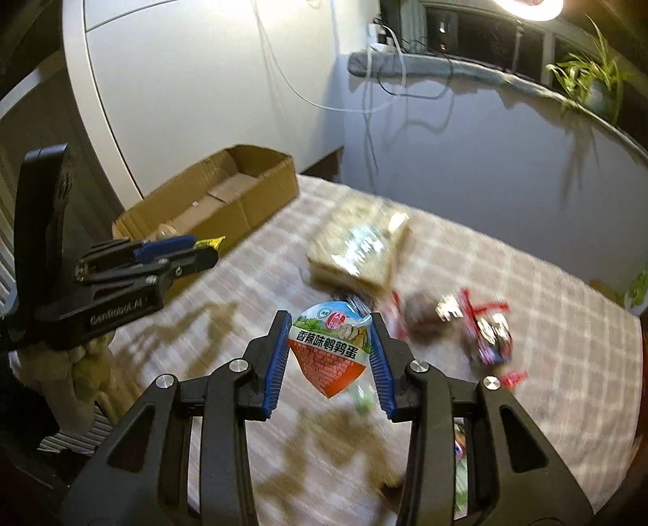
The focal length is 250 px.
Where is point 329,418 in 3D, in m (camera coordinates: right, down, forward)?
(0.003, 0.125, 0.161)

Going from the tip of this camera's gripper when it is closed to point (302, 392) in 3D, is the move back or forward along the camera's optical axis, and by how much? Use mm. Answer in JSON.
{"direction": "forward", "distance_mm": 49}

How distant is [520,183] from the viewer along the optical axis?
48.7cm

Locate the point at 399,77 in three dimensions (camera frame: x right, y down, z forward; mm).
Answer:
(194, -470, 515)

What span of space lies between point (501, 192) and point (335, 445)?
0.695 metres

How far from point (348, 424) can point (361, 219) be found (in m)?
0.188

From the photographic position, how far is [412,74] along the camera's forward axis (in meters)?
0.488

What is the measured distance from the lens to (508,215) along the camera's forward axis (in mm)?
564

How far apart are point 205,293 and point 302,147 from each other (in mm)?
520

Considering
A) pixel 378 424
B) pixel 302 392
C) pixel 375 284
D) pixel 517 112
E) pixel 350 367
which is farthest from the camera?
pixel 517 112

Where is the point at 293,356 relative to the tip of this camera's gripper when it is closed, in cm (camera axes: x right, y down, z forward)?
(-2.9, 5.0, 7.1)

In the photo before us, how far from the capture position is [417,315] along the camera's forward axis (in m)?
0.182

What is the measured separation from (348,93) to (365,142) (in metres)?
0.172

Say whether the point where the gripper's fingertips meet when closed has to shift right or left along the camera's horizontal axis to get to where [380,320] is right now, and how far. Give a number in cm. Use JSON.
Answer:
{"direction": "right", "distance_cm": 2.4}

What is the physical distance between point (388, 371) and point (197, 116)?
1.609 feet

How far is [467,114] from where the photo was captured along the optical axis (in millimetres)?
478

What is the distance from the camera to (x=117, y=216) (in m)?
0.392

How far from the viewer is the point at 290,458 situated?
0.456 feet

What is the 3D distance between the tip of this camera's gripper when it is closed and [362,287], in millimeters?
98

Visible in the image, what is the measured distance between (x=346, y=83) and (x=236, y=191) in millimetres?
515

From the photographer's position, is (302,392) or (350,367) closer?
(350,367)

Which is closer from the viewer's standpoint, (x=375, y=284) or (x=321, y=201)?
(x=375, y=284)

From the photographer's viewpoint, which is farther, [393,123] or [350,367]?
[393,123]

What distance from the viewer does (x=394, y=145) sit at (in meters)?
0.677

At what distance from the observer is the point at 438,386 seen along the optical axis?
0.214 feet

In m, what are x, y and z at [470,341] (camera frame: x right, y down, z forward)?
(0.123, 0.073, 0.177)

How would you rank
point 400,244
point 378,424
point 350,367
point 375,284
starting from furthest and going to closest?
point 400,244, point 375,284, point 378,424, point 350,367
